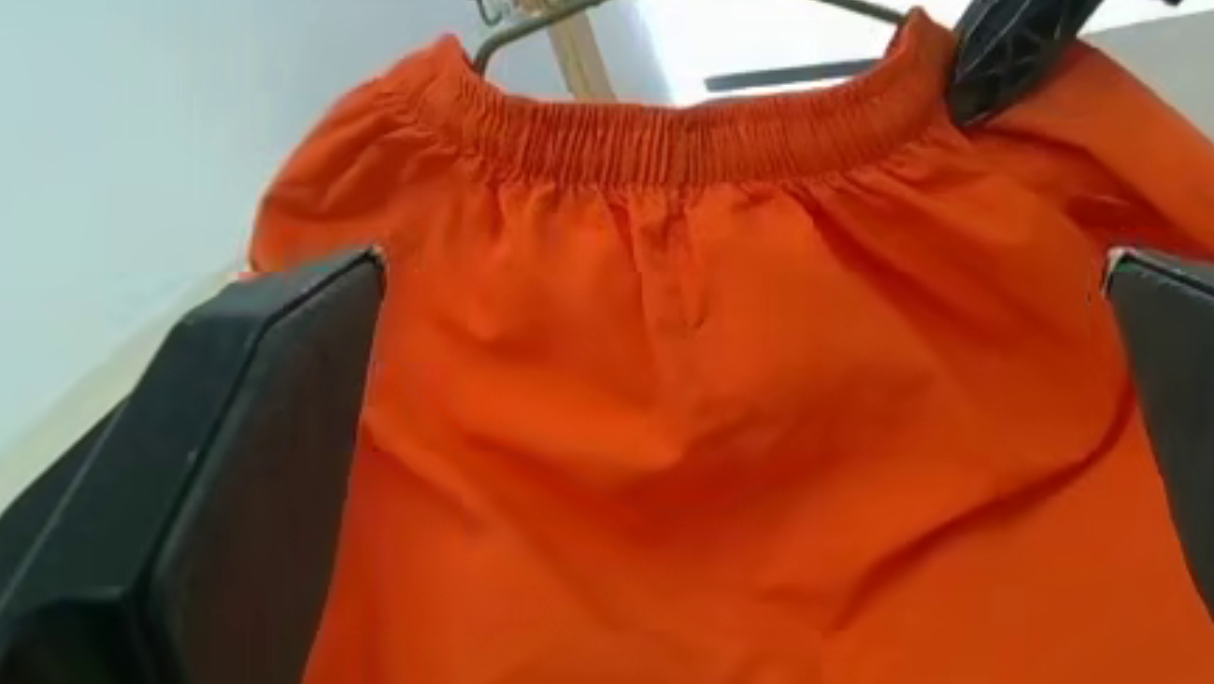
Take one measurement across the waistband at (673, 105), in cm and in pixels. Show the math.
Actual span: about 15.1 cm
Endpoints: (421, 119), (939, 91)
Apparent span = sqrt((939 - 421)^2 + (119 - 91)^2) = 519 px
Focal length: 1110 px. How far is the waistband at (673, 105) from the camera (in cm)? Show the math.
Depth = focal length * actual span / apparent span = 1110 * 15.1 / 519 = 32.3 cm
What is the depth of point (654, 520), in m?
0.295
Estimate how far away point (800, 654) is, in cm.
29.4
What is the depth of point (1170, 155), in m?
0.308
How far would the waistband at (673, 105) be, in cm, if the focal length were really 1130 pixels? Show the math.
Depth = focal length * actual span / apparent span = 1130 * 15.1 / 519 = 32.9 cm
